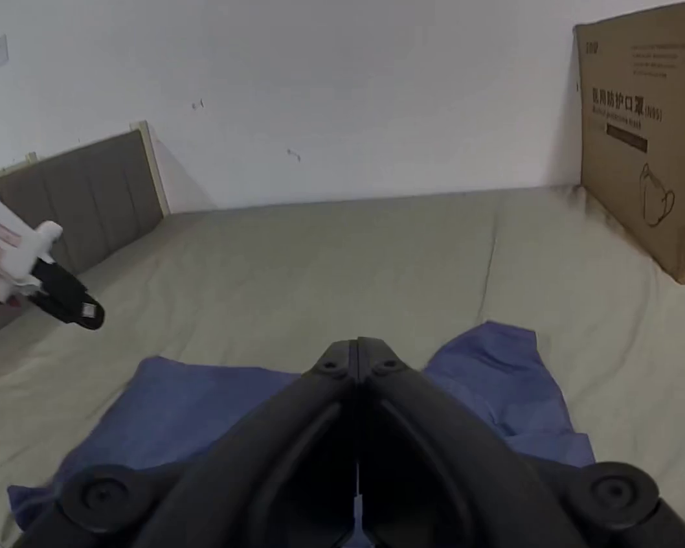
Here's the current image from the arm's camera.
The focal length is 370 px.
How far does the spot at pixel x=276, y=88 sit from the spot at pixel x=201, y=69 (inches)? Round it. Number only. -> 12
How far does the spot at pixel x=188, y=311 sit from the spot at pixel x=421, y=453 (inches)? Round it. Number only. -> 28
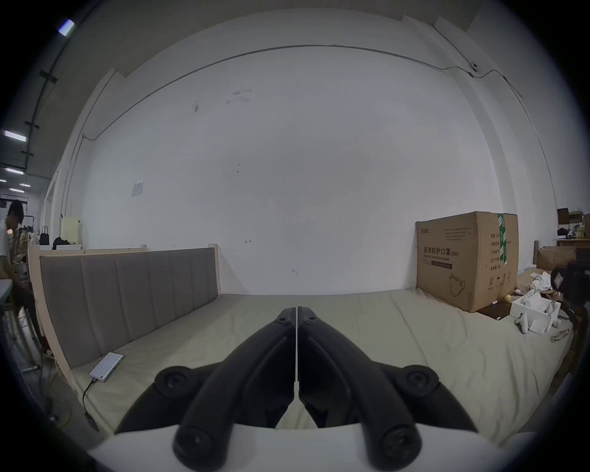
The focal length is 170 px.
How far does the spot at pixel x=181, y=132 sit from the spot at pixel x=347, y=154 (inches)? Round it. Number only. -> 63
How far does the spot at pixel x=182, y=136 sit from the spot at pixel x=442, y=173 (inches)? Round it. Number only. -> 96
